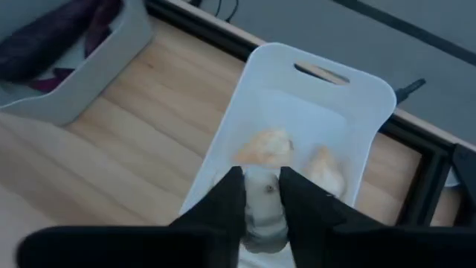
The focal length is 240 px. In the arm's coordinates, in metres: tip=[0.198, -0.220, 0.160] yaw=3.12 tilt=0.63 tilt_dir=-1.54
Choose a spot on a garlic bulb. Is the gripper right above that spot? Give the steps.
Garlic bulb: pixel (262, 216)
Spot straight below the gripper: (263, 177)
Error right in the picture ≈ -0.002 m
Error up in the picture ≈ -0.016 m
Picture right, in the arm's axes = (cos(yaw), sin(yaw)) = (cos(3.12), sin(3.12)) = (-1.000, 0.022)
Picture up, in the arm's axes = (-sin(yaw), cos(yaw)) = (-0.022, -1.000)
Move = error right × picture right + error up × picture up = -0.002 × (-1.000, 0.022) + (-0.016) × (-0.022, -1.000) = (0.002, 0.016) m
Target = tip + move = (0.198, -0.220) + (0.002, 0.016) = (0.200, -0.204) m
Length of the move = √(0.002² + 0.016²) = 0.016 m
Lined up (within 0.02 m)? 0.016 < 0.02, so yes
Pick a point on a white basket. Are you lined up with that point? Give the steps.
White basket: pixel (372, 97)
Spot straight below the gripper: (263, 177)
Error right in the picture ≈ 0.111 m
Error up in the picture ≈ 0.086 m
Picture right, in the arm's axes = (cos(yaw), sin(yaw)) = (cos(3.12), sin(3.12)) = (-1.000, 0.022)
Picture up, in the arm's axes = (-sin(yaw), cos(yaw)) = (-0.022, -1.000)
Move = error right × picture right + error up × picture up = 0.111 × (-1.000, 0.022) + 0.086 × (-0.022, -1.000) = (-0.113, -0.084) m
Target = tip + move = (0.198, -0.220) + (-0.113, -0.084) = (0.085, -0.304) m
Length of the move = √((-0.113)² + (-0.084)²) = 0.141 m
Lined up (within 0.02 m)? 0.141 ≥ 0.02, so no
